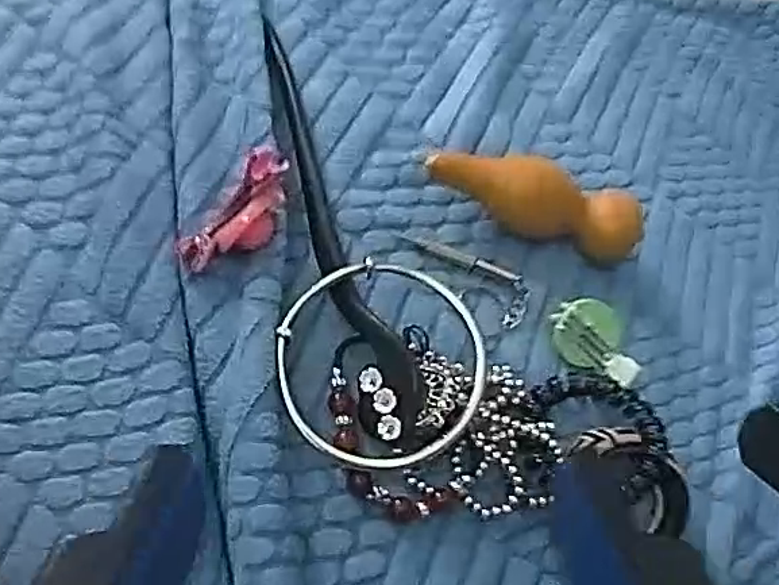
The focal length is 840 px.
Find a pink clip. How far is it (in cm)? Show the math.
Location: (236, 226)
Opposite edges: (200, 273), (285, 160)
Apparent size = sqrt((285 - 200)**2 + (273 - 160)**2) = 141 px
Real size ~ 4.5 cm
Depth = focal length * real size / apparent size = 840 * 4.5 / 141 = 26.8 cm
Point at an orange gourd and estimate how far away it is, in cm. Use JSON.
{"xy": [533, 204], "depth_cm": 29.5}
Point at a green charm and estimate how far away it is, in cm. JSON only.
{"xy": [587, 333], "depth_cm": 28.6}
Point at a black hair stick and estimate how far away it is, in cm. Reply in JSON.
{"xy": [303, 164], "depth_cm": 28.9}
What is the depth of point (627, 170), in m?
0.351
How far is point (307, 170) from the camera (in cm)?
28.8
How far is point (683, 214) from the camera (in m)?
0.350
